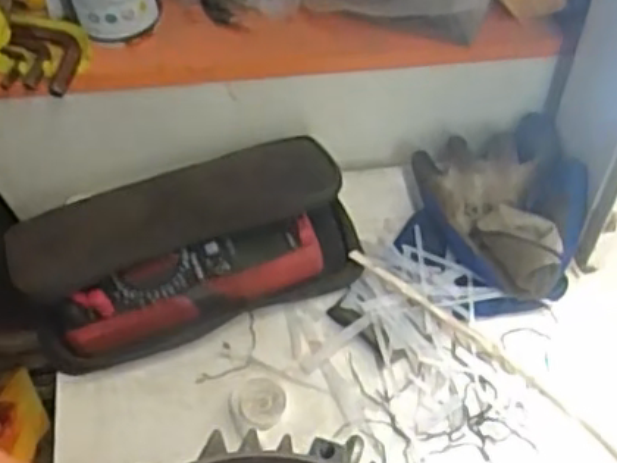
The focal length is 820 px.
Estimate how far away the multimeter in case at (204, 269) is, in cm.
60.6
